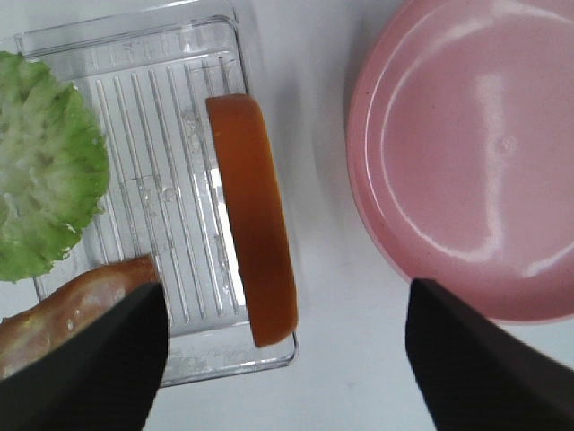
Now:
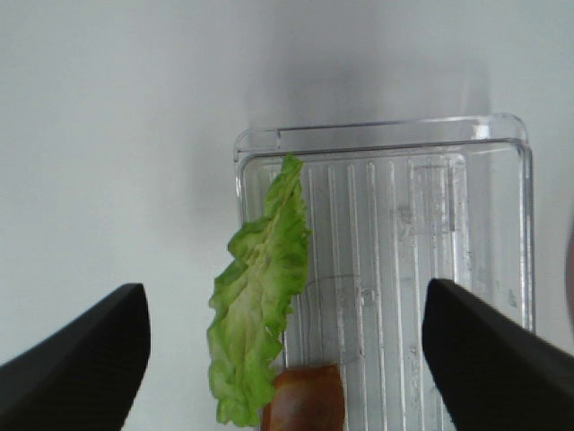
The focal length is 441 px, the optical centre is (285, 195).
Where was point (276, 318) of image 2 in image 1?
[73, 214]
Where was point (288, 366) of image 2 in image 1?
[108, 263]
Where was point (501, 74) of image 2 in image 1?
out of view
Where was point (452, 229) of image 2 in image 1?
hidden
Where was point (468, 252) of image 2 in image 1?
hidden
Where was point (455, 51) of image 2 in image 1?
out of view
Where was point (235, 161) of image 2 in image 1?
hidden
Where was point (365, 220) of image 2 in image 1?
[155, 124]
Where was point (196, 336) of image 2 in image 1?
hidden
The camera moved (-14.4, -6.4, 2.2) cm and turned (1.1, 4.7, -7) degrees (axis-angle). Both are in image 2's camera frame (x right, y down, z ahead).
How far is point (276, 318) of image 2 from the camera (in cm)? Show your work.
Match in image 1: (73, 214)
Lens distortion: small
With the camera's turn undone = (73, 214) rotated by (-1.1, -4.7, 7) degrees = (25, 194)
Disparity in x = 25 - 276 = -251 px
Pixels from centre = 25 - 285 = -260 px
Depth = (focal length * move right - pixels from centre * move ahead) / disparity = (441 * (-14.4) - (-260) * 2.2) / (-251) = (-6350.4 - (-572)) / (-251) = -5778.4 / (-251) = 23.0 cm
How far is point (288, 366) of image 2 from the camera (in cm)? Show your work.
Match in image 1: (108, 263)
Lens distortion: small
With the camera's turn undone = (108, 263) rotated by (-1.1, -4.7, 7) degrees = (56, 249)
Disparity in x = 56 - 288 = -232 px
Pixels from centre = 56 - 285 = -229 px
Depth = (focal length * move right - pixels from centre * move ahead) / disparity = (441 * (-14.4) - (-229) * 2.2) / (-232) = (-6350.4 - (-503.8)) / (-232) = -5846.6 / (-232) = 25.2 cm
